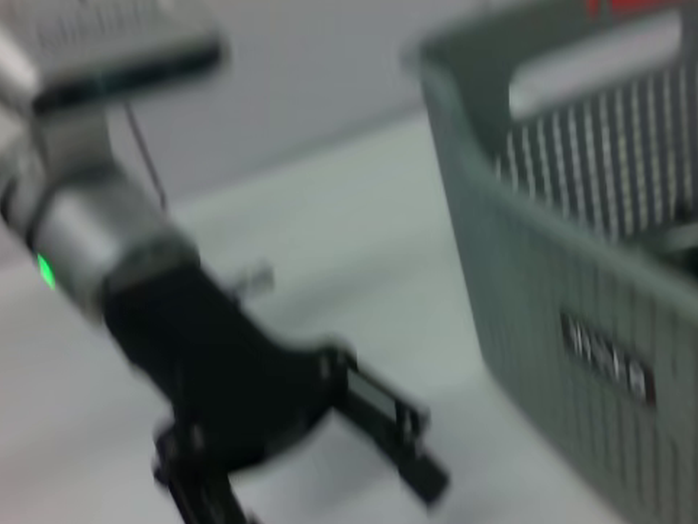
A string stretched from point (398, 141) to point (690, 23) would measure 35.4 cm.
Along the viewing axis, point (398, 141) lies beyond point (627, 76) by 32.1 cm.
The depth at point (295, 167) is 81.9 cm.
